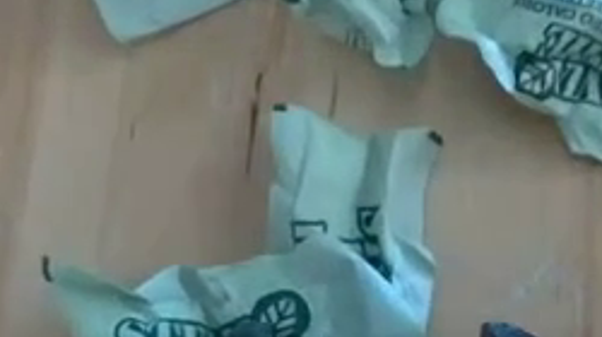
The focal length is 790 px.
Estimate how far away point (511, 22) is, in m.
0.114
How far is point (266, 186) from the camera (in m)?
0.123
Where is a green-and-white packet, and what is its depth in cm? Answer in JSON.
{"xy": [352, 179], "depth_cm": 11.6}
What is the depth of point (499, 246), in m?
0.118
